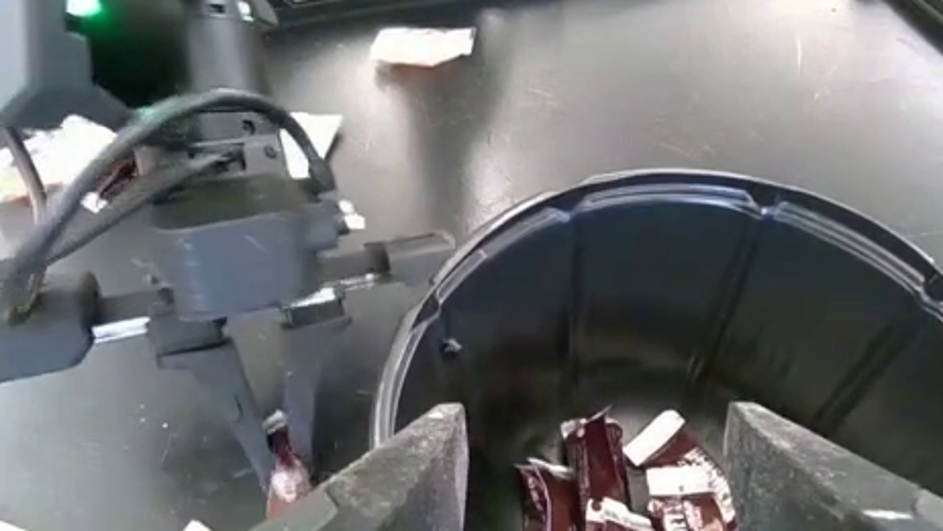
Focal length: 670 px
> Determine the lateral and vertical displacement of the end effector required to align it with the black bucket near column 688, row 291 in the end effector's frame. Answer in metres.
0.050 m to the right, 0.023 m down
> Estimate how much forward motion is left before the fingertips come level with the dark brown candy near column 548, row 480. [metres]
around 0.147 m
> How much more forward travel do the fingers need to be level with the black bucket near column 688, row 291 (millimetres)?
around 153 mm
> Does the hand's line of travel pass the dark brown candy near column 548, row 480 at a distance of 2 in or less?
no
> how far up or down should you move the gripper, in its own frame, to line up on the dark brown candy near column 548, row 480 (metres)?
0.105 m down
